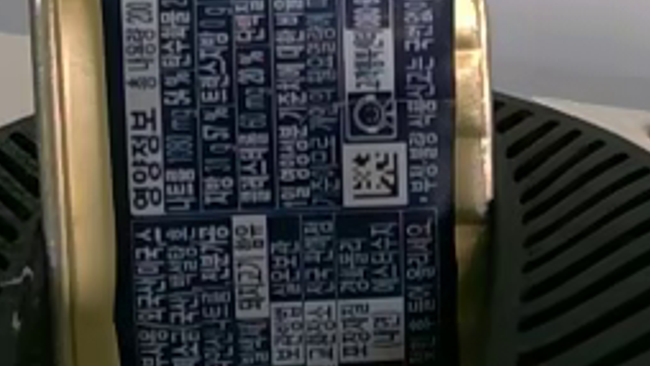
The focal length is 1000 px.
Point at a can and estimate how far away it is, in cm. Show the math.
Position in the image: (293, 246)
Opposite edges: (50, 261), (484, 234)
Span in pixels = sqrt((484 - 50)^2 + (261 - 234)^2) = 435 px
True span: about 4.4 cm
Depth = focal length * true span / span in pixels = 1000 * 4.4 / 435 = 10.1 cm
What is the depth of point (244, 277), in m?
0.10
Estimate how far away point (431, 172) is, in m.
0.10
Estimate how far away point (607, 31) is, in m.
0.60
